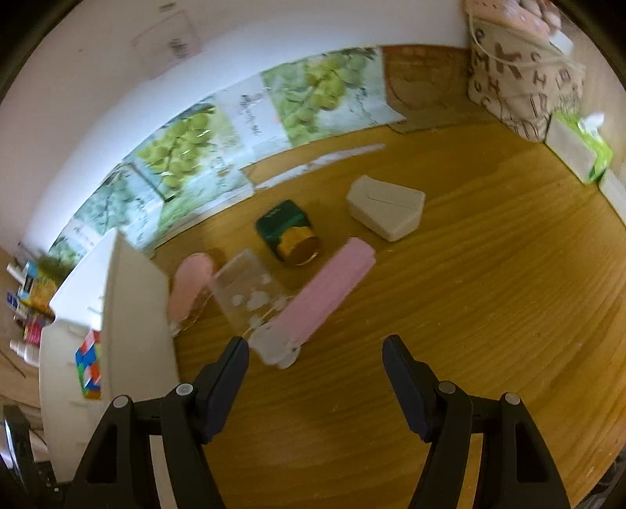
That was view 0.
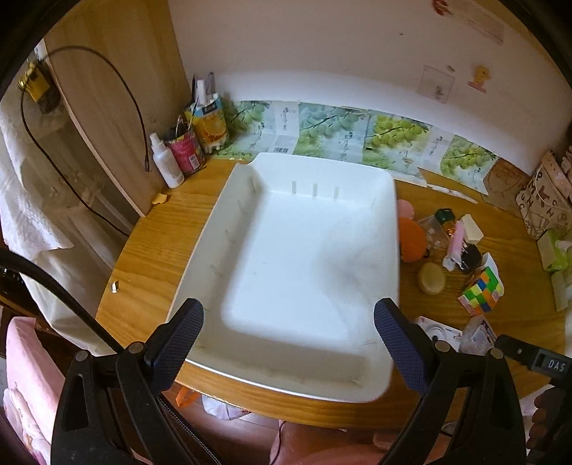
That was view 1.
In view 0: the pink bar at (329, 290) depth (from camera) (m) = 0.16
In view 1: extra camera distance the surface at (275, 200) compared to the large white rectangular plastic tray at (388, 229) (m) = 0.12
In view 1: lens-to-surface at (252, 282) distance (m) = 0.32
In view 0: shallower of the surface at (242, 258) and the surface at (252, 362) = surface at (252, 362)
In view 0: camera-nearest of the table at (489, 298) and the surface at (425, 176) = table at (489, 298)
